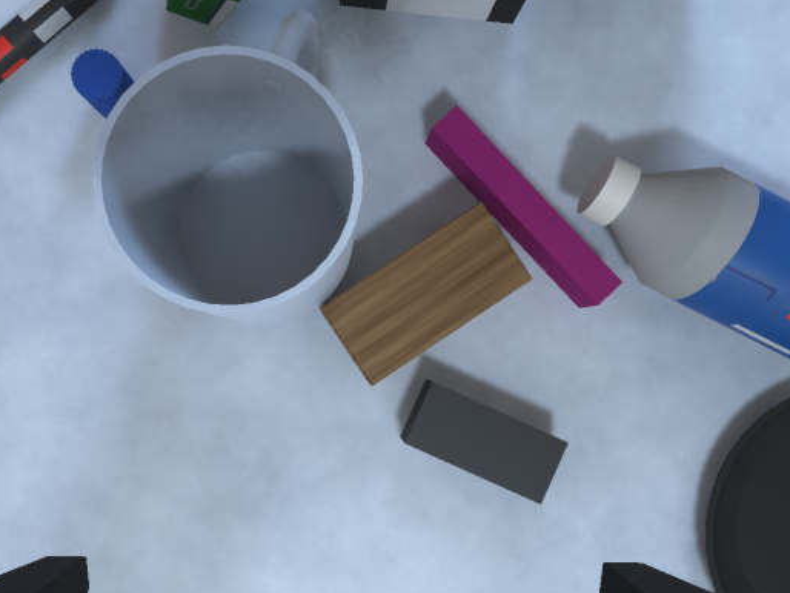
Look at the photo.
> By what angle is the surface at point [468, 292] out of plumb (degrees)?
90 deg
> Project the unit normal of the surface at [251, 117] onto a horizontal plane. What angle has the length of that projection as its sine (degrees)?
90 deg
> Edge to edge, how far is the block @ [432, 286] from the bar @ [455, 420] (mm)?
15 millimeters
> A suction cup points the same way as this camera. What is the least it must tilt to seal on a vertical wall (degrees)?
83 deg
